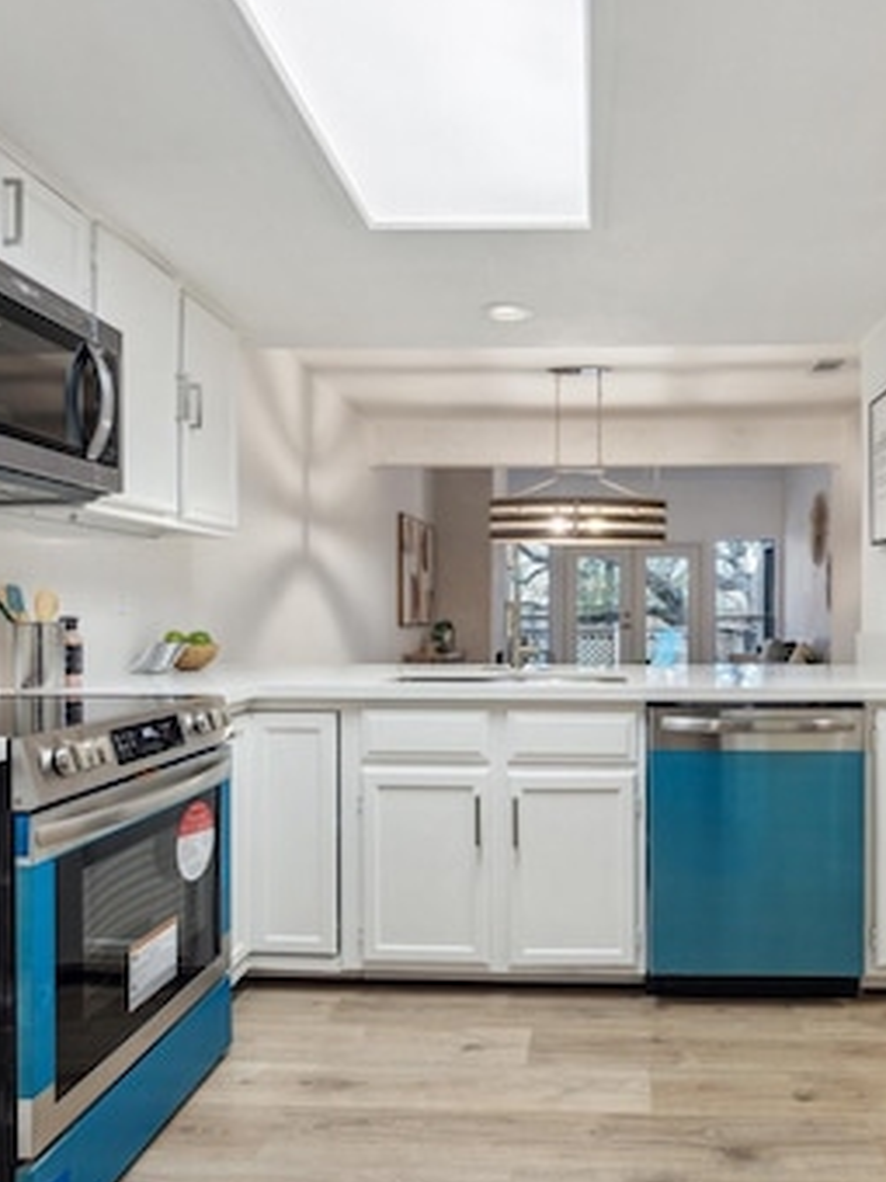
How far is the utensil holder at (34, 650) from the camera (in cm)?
267.0
